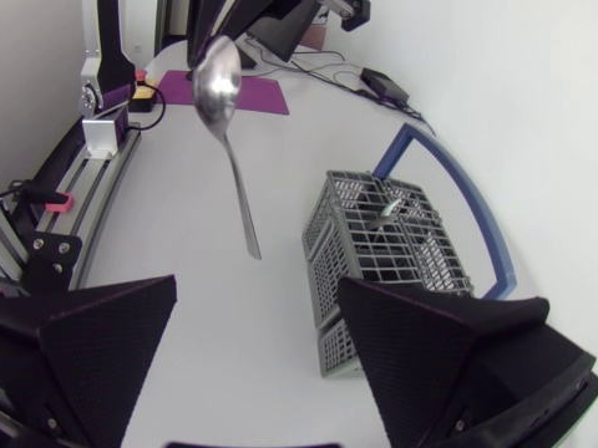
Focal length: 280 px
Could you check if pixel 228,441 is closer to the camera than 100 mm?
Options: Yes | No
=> No
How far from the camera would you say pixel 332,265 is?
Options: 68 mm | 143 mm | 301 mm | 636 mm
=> 301 mm
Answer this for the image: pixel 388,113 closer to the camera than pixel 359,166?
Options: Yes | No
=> No
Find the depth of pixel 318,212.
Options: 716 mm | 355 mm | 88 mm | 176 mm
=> 355 mm
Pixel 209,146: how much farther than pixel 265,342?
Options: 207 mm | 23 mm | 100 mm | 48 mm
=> 207 mm
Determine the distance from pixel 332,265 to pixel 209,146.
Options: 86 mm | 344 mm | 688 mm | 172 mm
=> 344 mm
